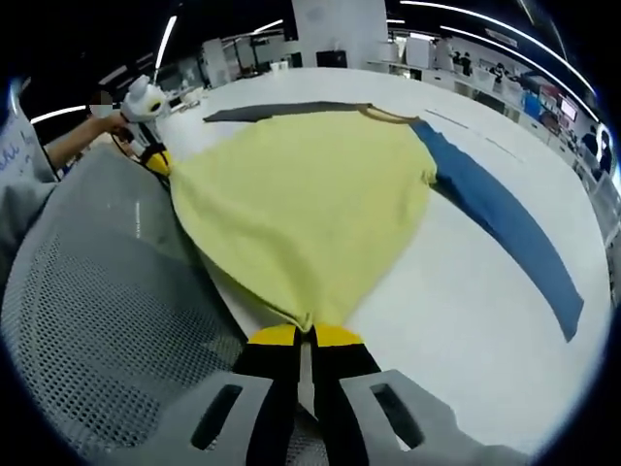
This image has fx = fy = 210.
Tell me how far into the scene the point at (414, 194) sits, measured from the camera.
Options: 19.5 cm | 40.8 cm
19.5 cm
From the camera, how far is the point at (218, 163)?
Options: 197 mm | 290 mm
290 mm
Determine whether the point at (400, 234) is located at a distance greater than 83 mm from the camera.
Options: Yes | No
Yes
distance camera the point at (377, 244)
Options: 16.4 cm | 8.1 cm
16.4 cm
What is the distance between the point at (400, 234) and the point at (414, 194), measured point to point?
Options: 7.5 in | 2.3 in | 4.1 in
2.3 in
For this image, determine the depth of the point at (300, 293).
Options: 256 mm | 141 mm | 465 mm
141 mm
